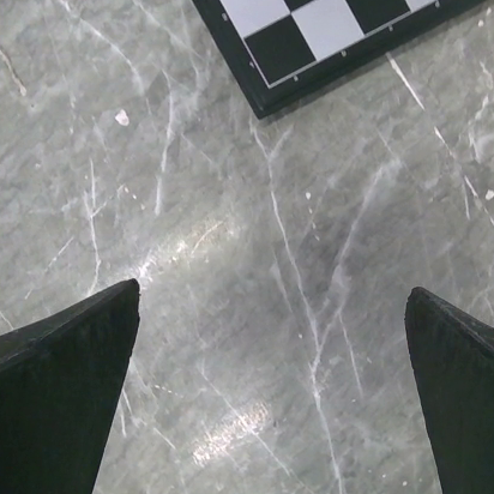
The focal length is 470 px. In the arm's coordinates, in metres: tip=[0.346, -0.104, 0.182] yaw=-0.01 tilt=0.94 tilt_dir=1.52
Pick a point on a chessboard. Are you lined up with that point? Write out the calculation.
Chessboard: pixel (295, 17)
Where the gripper would land if it went straight down: (269, 279)
Error right in the image ~ 0.014 m
Error up in the image ~ 0.169 m
Image right, in the arm's axes = (cos(yaw), sin(yaw)) = (cos(-0.01), sin(-0.01)) = (1.000, -0.010)
Image up, in the arm's axes = (-sin(yaw), cos(yaw)) = (0.010, 1.000)
Move = error right * image right + error up * image up = 0.014 * (1.000, -0.010) + 0.169 * (0.010, 1.000) = (0.016, 0.169) m
Goal = tip + move = (0.346, -0.104) + (0.016, 0.169) = (0.362, 0.065) m
Distance to move = sqrt(0.016**2 + 0.169**2) = 0.170 m
Lined up (within 0.02 m)? 0.170 >= 0.02, so no
